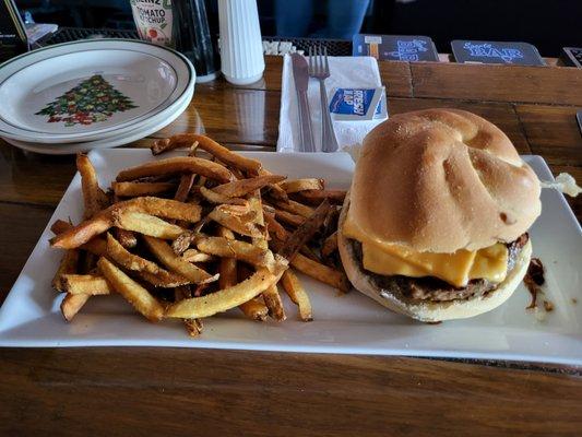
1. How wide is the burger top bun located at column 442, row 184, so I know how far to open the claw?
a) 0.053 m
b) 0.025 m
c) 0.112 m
c) 0.112 m
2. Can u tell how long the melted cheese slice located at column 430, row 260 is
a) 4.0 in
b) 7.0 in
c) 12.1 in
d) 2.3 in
a) 4.0 in
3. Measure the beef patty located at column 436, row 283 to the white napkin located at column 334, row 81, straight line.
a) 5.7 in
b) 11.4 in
b) 11.4 in
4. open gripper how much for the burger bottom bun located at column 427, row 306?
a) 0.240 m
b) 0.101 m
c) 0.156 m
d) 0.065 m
b) 0.101 m
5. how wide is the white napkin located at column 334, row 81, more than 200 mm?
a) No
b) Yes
a) No
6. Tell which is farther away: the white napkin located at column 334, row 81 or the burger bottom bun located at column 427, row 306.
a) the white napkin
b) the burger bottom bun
a) the white napkin
